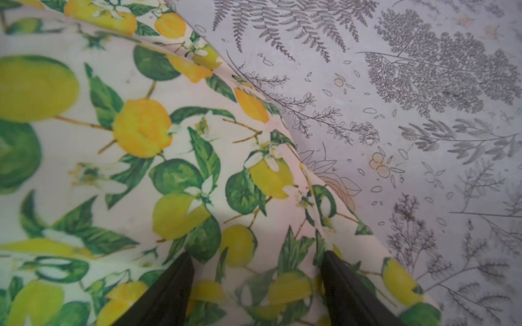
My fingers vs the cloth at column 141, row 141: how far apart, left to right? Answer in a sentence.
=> Seen from the wrist camera, the cloth at column 141, row 141 is offset from the fingertips by 2.1 inches to the left.
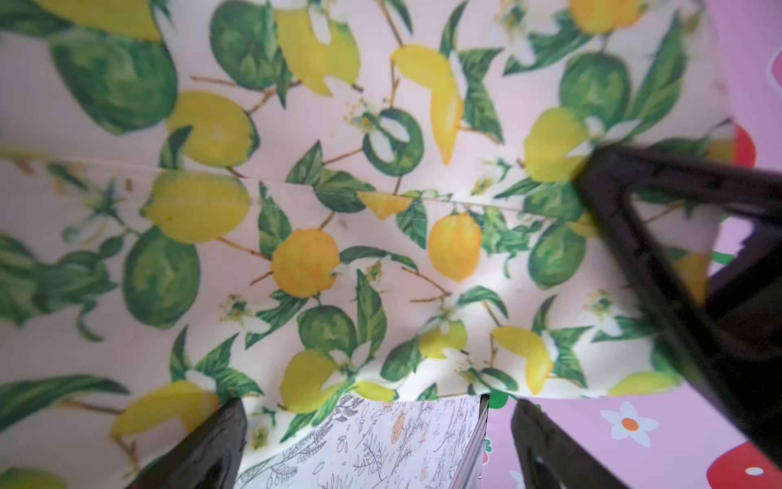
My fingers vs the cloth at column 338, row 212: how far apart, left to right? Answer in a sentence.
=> Seen from the wrist camera, the cloth at column 338, row 212 is offset from the fingertips by 0.6 inches to the left.
